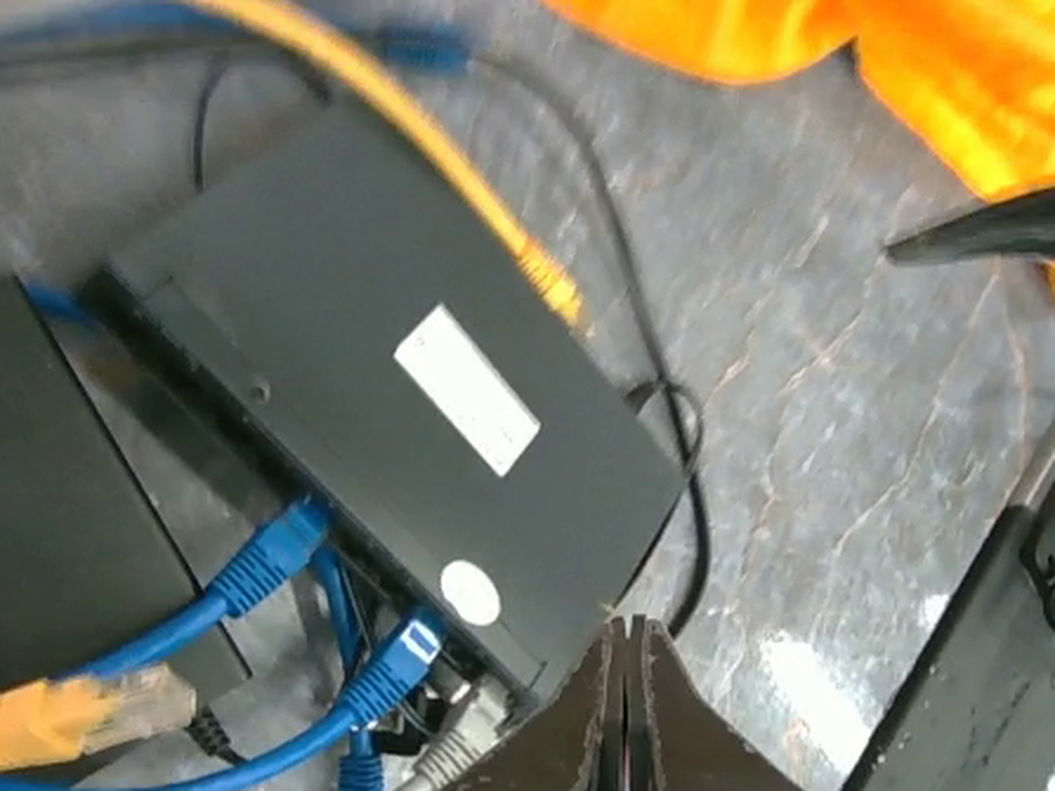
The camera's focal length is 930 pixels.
**Question:** At which pixel can you see a yellow plug, and how far away, in cm?
**Answer:** (548,284), 29.3 cm

**Question:** What is the length of the white label seen at (463,388) at its widest or tallest, whichever is longer, in cm?
**Answer:** 4.6 cm

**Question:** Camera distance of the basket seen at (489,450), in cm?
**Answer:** not found

